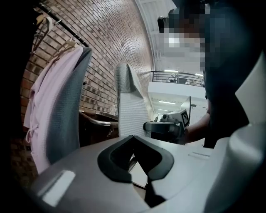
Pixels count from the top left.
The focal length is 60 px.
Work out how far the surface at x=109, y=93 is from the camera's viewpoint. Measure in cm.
Estimated at 88.4 centimeters.
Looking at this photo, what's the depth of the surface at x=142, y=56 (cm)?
It's roughly 191.4 centimeters from the lens.
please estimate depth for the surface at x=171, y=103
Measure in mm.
Roughly 3823 millimeters from the viewpoint.
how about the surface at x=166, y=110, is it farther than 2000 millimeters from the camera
yep
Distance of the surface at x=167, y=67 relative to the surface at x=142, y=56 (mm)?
Approximately 3033 millimeters.
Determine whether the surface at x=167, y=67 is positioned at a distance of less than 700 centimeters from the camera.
yep
